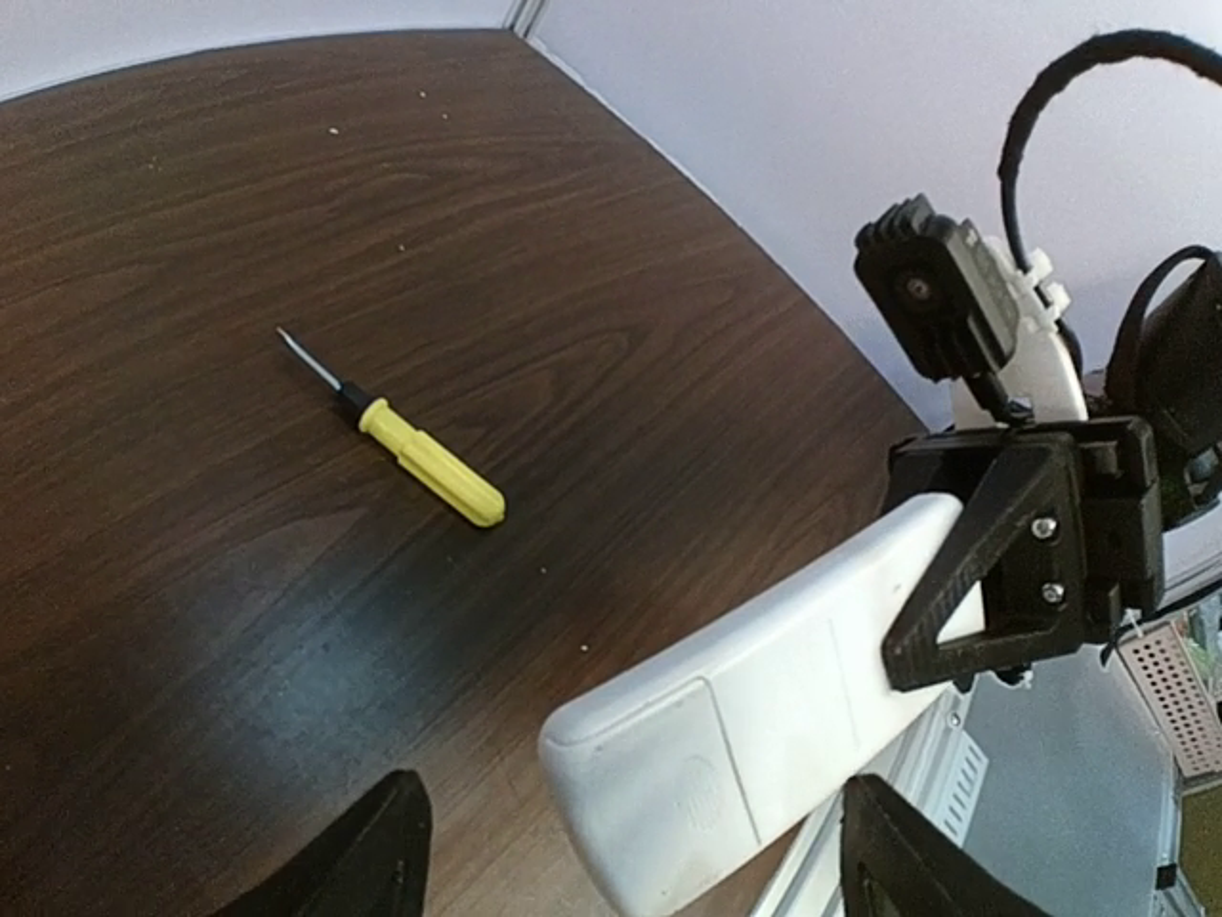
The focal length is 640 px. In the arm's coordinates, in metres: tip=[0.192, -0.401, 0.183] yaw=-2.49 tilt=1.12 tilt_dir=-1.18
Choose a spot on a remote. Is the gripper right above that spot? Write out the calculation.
Remote: at (764, 707)
Spot straight below the gripper: (587, 818)
Gap right in the image ≈ 0.035 m
Gap up in the image ≈ 0.023 m
Image right, in the arm's axes = (cos(yaw), sin(yaw)) = (cos(-2.49), sin(-2.49)) = (-0.795, -0.606)
Image up, in the arm's axes = (-sin(yaw), cos(yaw)) = (0.606, -0.795)
Move = gap right × image right + gap up × image up = 0.035 × (-0.795, -0.606) + 0.023 × (0.606, -0.795) = (-0.014, -0.039) m
Target = tip + move = (0.192, -0.401) + (-0.014, -0.039) = (0.178, -0.440) m
Length of the move = √((-0.014)² + (-0.039)²) = 0.041 m
Lined up (within 0.02 m)? 0.041 ≥ 0.02, so no
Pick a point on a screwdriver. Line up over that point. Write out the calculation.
Screwdriver: at (424, 465)
Spot straight below the gripper: (587, 818)
Gap right in the image ≈ -0.028 m
Gap up in the image ≈ 0.161 m
Image right, in the arm's axes = (cos(yaw), sin(yaw)) = (cos(-2.49), sin(-2.49)) = (-0.795, -0.606)
Image up, in the arm's axes = (-sin(yaw), cos(yaw)) = (0.606, -0.795)
Move = gap right × image right + gap up × image up = -0.028 × (-0.795, -0.606) + 0.161 × (0.606, -0.795) = (0.120, -0.111) m
Target = tip + move = (0.192, -0.401) + (0.120, -0.111) = (0.312, -0.512) m
Length of the move = √(0.120² + (-0.111)²) = 0.163 m
Lined up before moving (within 0.02 m)? 0.163 ≥ 0.02, so no
